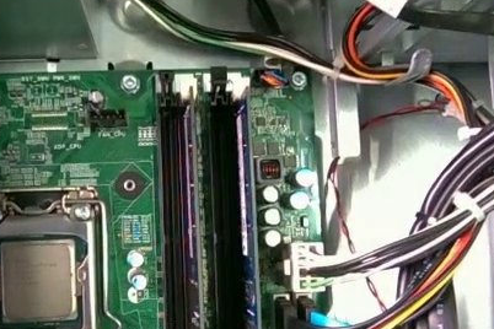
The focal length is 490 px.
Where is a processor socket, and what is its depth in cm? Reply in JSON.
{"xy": [35, 278], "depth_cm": 19.5}
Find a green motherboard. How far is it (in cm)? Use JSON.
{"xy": [6, 138], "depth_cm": 20.4}
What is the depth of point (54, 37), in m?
0.193
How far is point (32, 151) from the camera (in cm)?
20.4
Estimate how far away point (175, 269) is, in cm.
20.1
